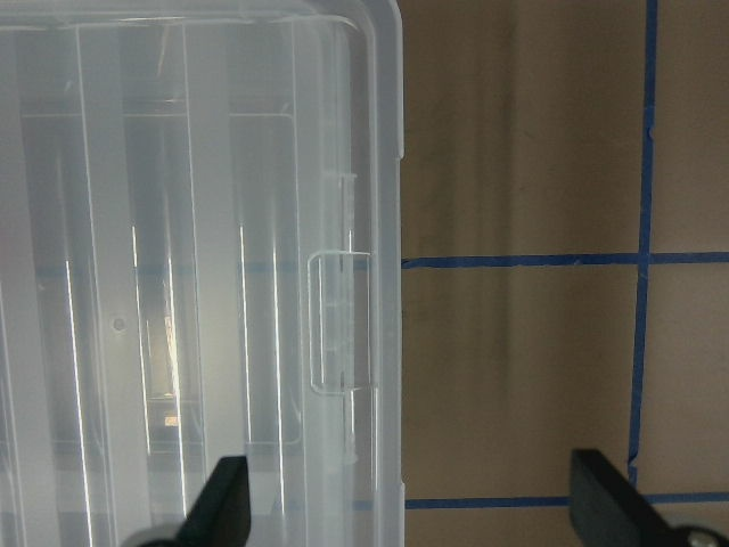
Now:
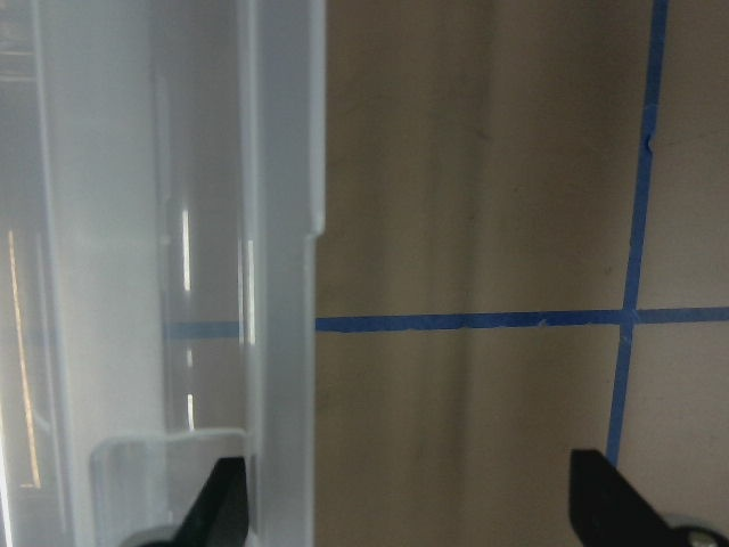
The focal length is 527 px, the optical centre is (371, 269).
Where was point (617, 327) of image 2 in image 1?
[635, 266]
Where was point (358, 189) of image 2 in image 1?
[443, 173]
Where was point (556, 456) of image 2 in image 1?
[593, 363]
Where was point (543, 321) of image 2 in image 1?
[577, 261]
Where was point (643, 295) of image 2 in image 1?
[654, 242]
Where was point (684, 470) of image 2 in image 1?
[700, 380]
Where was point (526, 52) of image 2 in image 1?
[555, 77]
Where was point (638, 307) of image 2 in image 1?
[651, 251]
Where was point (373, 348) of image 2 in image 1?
[455, 279]
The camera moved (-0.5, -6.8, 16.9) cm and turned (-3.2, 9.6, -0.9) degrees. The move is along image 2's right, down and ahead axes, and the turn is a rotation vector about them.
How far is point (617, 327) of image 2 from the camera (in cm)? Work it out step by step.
Match in image 1: (635, 266)
Lens distortion: small
With the camera's turn undone = (635, 266) rotated by (3.2, -9.6, 0.9) degrees = (533, 241)
Shift in y = 241 - 327 = -86 px
Pixels from centre = 241 - 269 = -28 px
Depth = (focal length * move down - pixels from centre * move ahead) / shift = (527 * (-6.8) - (-28) * 16.9) / (-86) = (-3583.6 - (-473.2)) / (-86) = -3110.4 / (-86) = 36.2 cm
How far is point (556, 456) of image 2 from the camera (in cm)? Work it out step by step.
Match in image 1: (593, 363)
Lens distortion: small
With the camera's turn undone = (593, 363) rotated by (3.2, -9.6, 0.9) degrees = (493, 331)
Shift in y = 331 - 456 = -125 px
Pixels from centre = 331 - 269 = 62 px
Depth = (focal length * move down - pixels from centre * move ahead) / shift = (527 * (-6.8) - 62 * 16.9) / (-125) = (-3583.6 - 1047.8) / (-125) = -4631.4 / (-125) = 37.1 cm
